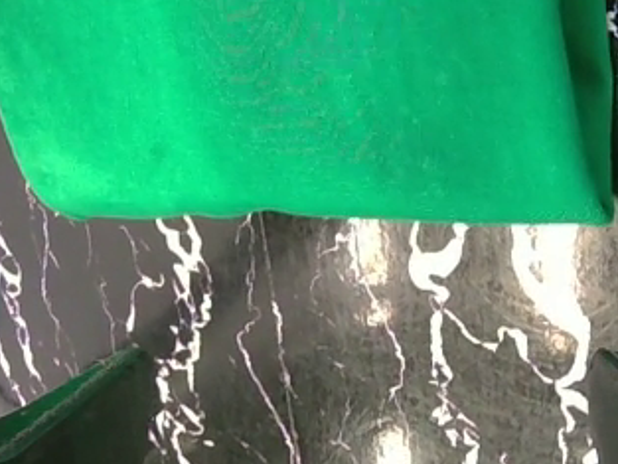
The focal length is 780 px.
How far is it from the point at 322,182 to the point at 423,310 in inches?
2.60

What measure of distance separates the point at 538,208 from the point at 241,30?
3.91 inches

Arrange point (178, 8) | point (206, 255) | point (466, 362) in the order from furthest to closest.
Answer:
point (206, 255) → point (466, 362) → point (178, 8)

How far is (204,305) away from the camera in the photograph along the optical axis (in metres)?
0.347

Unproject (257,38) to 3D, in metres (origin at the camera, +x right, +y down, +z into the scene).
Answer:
(-0.014, -0.055, 0.227)

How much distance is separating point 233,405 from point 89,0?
0.611ft

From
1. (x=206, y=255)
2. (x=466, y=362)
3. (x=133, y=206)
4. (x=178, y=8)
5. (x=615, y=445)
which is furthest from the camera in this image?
(x=206, y=255)

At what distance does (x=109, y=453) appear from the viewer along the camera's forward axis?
0.125 metres

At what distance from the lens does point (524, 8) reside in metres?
0.184

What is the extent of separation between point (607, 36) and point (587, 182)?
0.037 meters

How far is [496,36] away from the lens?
0.623 feet

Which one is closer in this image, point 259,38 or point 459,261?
point 259,38

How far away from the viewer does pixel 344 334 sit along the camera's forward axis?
0.298 metres

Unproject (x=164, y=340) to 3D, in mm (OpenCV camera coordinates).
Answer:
(-68, 52, 376)

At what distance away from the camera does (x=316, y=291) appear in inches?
11.81

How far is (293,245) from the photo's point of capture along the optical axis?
0.299 metres

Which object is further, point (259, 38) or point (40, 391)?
point (40, 391)

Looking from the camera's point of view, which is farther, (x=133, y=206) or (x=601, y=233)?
(x=133, y=206)

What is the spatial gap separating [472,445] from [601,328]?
0.245 ft

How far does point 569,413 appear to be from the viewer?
0.802ft

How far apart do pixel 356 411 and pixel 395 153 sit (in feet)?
0.432

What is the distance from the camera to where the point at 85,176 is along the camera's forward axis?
291 millimetres

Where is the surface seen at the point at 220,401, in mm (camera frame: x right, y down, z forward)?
(-41, 80, 365)
